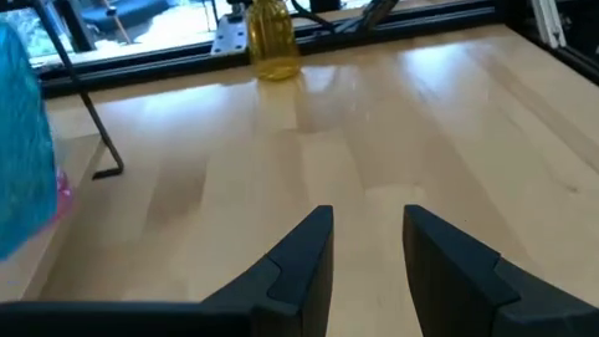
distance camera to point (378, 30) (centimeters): 56.0
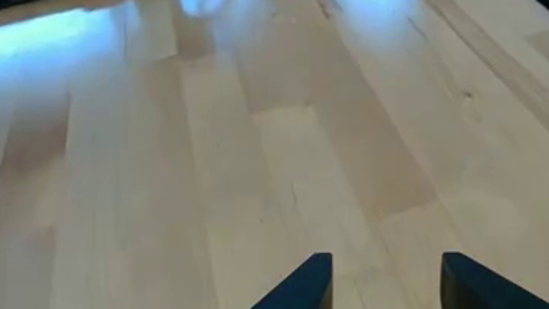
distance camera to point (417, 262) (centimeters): 27.0
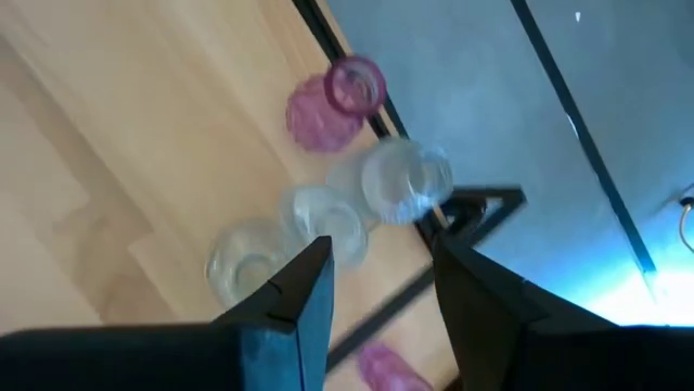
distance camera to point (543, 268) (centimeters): 147.4
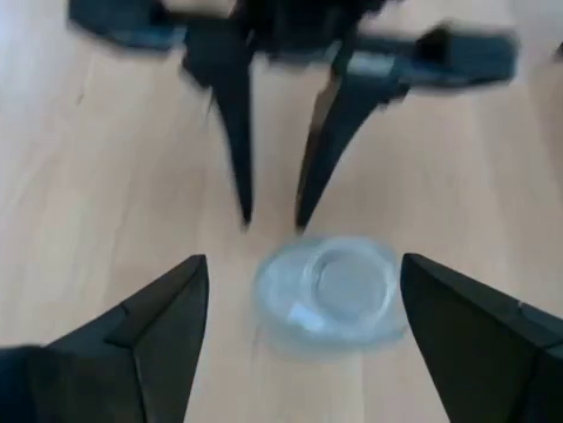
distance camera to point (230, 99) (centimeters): 15.9
